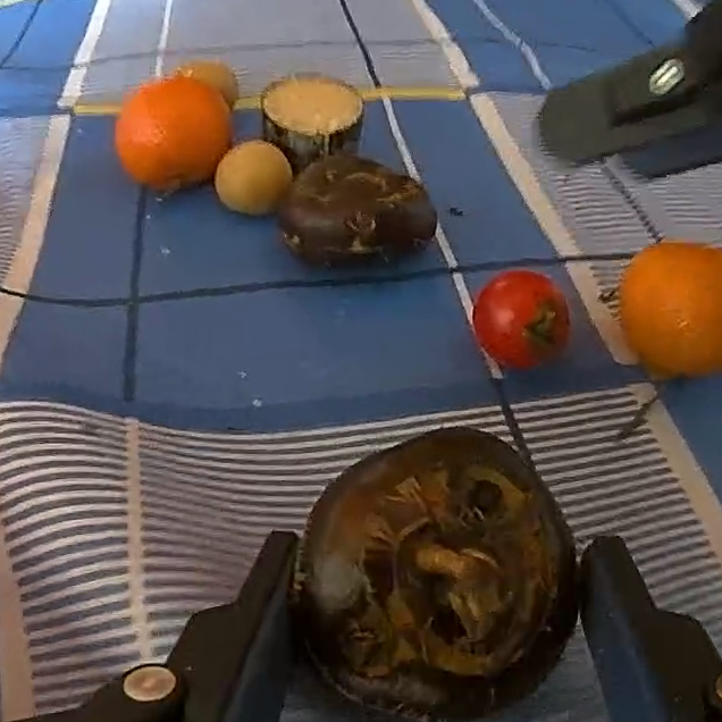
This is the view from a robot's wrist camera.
Q: If detections are sorted by top-left-origin y in descending order, which comes first, the dark brown rough fruit located at (438,587) or the orange located at (690,309)?
Options: the dark brown rough fruit | the orange
A: the dark brown rough fruit
Q: If the red tomato located at (520,317) were pushed sideways toward the image's middle, would it go right or left?
Options: left | right
A: left
Q: If held right in front of the wrist camera, which would block less of the view, the dark brown rough fruit located at (438,587) or the red tomato located at (520,317)?
Options: the red tomato | the dark brown rough fruit
A: the red tomato
Q: After img = np.fliplr(img), which side of the red tomato located at (520,317) is the orange located at (690,309) on, right or left?
Options: right | left
A: left
Q: Which one would be too big for the other's tight-fitting case, the dark brown rough fruit located at (438,587) or the red tomato located at (520,317)?
Options: the red tomato | the dark brown rough fruit
A: the dark brown rough fruit
Q: If you nudge a selection box from the dark brown rough fruit located at (438,587) to the orange located at (690,309) on this image using arrow keys, do you press right or left?
Options: right | left
A: right
